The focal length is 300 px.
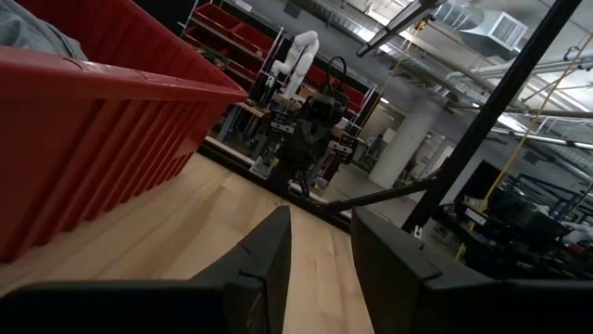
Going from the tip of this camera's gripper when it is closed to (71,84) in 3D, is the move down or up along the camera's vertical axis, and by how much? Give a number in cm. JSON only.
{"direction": "up", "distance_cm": 6.5}

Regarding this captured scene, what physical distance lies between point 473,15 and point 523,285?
16.476 ft

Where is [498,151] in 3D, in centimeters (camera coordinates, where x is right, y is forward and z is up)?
(351.4, 522.7, 33.3)

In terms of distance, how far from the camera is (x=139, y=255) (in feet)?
1.092

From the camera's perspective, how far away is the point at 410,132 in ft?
18.015

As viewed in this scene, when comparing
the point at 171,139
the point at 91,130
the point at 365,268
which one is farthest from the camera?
the point at 171,139

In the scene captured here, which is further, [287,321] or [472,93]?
[472,93]

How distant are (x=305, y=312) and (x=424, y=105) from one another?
5776 millimetres

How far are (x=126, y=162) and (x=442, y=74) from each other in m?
5.984

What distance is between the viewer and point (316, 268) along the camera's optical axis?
1.698 ft

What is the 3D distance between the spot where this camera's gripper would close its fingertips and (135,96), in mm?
193

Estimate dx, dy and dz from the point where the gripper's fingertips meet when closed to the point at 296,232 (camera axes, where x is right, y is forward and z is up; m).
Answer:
(-0.014, 0.498, -0.106)

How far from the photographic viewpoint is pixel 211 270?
0.062 metres

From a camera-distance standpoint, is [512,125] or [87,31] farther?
[512,125]

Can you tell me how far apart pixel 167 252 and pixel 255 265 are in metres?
0.342

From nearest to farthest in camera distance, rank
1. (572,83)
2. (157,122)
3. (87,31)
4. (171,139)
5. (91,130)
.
(91,130) < (157,122) < (171,139) < (87,31) < (572,83)

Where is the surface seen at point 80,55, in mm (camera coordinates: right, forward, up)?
(-248, 337, 131)

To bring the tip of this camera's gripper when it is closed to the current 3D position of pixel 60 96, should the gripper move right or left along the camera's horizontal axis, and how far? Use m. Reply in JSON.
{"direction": "left", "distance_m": 0.136}

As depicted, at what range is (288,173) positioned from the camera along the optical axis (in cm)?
75.4

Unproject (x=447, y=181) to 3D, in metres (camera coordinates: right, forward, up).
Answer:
(0.360, 0.722, -0.026)

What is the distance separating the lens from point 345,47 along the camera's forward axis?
5.470 meters

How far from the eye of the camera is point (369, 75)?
557.2cm

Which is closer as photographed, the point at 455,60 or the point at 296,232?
the point at 296,232

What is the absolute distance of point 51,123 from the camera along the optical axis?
187 mm

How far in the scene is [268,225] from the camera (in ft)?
0.287

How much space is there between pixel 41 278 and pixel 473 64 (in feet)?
19.027

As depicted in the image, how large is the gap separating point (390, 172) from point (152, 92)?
5.648 metres
